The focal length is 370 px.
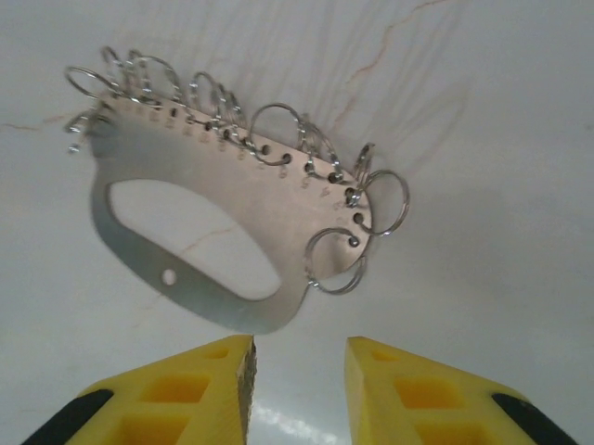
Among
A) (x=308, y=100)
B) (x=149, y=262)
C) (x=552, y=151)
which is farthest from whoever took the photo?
(x=149, y=262)

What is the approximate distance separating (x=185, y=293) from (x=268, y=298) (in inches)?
1.65

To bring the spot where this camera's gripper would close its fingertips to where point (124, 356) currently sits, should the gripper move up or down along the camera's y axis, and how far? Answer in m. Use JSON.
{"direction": "down", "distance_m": 0.032}

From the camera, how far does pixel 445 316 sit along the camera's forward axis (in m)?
0.121

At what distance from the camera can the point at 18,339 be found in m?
0.210

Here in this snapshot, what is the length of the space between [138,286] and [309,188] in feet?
0.319

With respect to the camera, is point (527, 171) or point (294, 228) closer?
point (527, 171)

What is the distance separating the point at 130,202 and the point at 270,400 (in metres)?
0.111

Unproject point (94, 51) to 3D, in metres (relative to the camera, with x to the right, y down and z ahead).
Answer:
(-0.103, -0.088, 0.185)

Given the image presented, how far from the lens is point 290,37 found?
142mm

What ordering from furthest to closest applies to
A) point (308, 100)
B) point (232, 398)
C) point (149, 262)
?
point (149, 262) > point (308, 100) > point (232, 398)

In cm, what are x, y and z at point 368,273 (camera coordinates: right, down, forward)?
(2.6, 1.8, 13.1)

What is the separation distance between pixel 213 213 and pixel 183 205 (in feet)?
0.054

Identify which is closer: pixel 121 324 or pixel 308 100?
pixel 308 100

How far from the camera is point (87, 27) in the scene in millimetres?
186

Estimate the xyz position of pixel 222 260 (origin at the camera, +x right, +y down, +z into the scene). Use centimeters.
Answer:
(-3.1, 1.6, 15.5)

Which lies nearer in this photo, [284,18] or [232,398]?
[232,398]

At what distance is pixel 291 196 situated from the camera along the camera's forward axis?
0.142m

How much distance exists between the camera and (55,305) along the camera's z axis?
198 millimetres

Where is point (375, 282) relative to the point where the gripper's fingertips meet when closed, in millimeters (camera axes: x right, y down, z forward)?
(27, -12, 36)

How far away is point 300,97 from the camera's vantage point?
14.1 centimetres

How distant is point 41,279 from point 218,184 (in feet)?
0.422

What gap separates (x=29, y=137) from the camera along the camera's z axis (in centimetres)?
20.5

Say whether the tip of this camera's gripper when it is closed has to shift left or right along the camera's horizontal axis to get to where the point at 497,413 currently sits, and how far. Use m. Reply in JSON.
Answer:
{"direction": "right", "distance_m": 0.031}

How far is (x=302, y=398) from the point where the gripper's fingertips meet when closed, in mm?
58

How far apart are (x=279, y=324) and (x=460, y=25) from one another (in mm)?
124

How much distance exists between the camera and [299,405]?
5.57 inches
